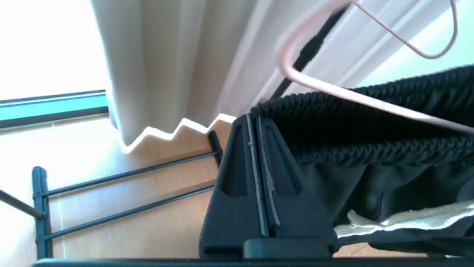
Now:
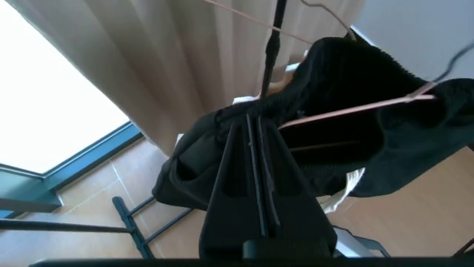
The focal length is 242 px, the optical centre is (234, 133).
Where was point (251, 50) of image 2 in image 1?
[262, 67]
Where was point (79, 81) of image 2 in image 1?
[65, 13]
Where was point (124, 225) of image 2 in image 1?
[32, 205]
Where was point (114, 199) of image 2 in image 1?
[36, 168]
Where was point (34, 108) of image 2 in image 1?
out of view
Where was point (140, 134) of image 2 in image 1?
[104, 109]
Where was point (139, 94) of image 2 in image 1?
[132, 52]
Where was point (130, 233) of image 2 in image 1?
[36, 218]
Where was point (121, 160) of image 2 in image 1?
[66, 128]
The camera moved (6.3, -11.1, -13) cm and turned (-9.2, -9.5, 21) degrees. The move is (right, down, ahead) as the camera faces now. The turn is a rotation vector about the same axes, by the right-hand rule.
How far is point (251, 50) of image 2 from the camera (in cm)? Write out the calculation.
In image 1: (262, 67)
Lens distortion: small
Corrected for the turn = (262, 67) rotated by (9.2, 9.5, -21) degrees = (270, 7)
Shift in y = 7 - 50 = -43 px
Pixels from centre = 7 - 133 = -126 px
Depth = (focal length * move down - pixels from centre * move ahead) / shift = (242 * (-11.1) - (-126) * (-13)) / (-43) = (-2686.2 - 1638) / (-43) = -4324.2 / (-43) = 100.6 cm
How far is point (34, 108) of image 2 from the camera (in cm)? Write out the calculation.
In image 1: out of view, so can't triangulate
Depth by eye ≈ 93.8 cm
